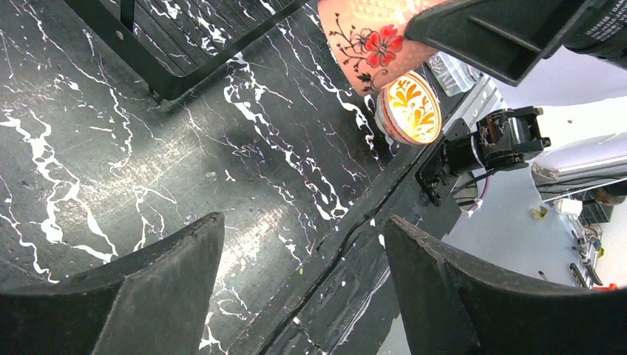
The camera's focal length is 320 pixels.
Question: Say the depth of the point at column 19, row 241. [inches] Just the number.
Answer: 9.7

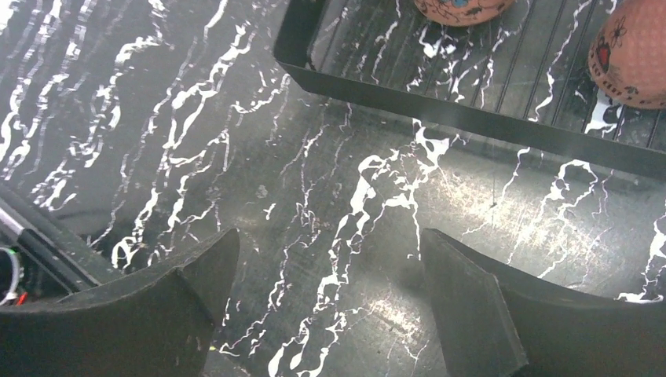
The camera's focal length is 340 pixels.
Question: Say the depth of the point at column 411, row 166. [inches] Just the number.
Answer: 10.7

